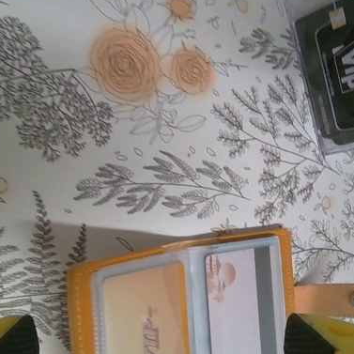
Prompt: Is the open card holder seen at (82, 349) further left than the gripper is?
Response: Yes.

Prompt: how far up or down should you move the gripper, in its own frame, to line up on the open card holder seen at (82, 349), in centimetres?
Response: Down: 5.6cm.

